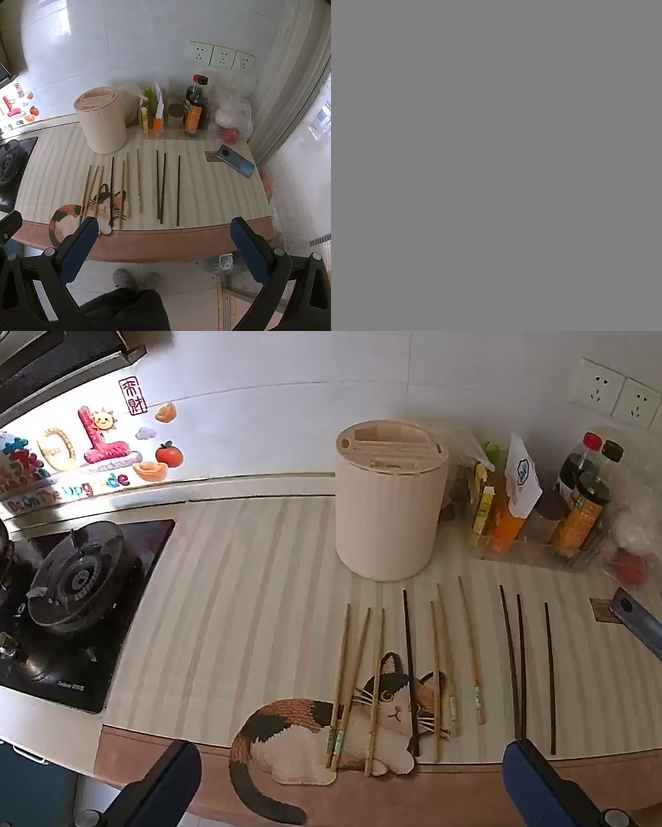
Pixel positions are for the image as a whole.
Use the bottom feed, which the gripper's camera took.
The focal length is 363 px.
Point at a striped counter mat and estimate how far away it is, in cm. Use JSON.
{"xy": [242, 601], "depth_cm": 60.1}
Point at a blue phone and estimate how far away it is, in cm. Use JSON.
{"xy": [644, 626], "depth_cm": 55.1}
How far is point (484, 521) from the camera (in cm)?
58.2
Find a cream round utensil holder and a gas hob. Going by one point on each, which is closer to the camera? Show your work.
Cream round utensil holder: pixel (388, 500), depth ≈ 46.5 cm
Gas hob: pixel (70, 601), depth ≈ 57.5 cm
Comparison: 46.5 < 57.5
Answer: cream round utensil holder
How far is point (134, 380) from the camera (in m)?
0.48
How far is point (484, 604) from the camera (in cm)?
58.7
